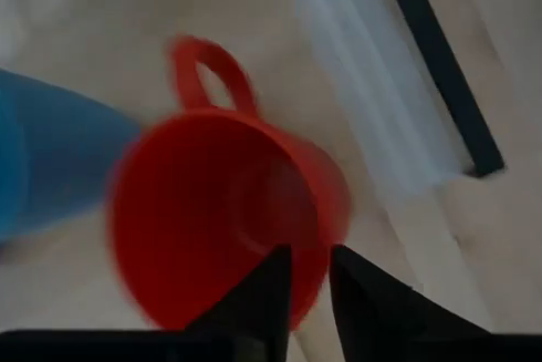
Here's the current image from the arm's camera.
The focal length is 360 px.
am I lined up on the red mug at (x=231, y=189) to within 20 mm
No
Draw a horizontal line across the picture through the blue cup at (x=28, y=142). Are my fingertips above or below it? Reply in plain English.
The fingertips appear below the blue cup at (x=28, y=142) in the picture.
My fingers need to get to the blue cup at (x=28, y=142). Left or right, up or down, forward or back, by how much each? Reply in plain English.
Head 107 mm left, 31 mm up and 37 mm forward.
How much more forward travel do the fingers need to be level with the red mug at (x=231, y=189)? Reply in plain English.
Roughly 73 mm.
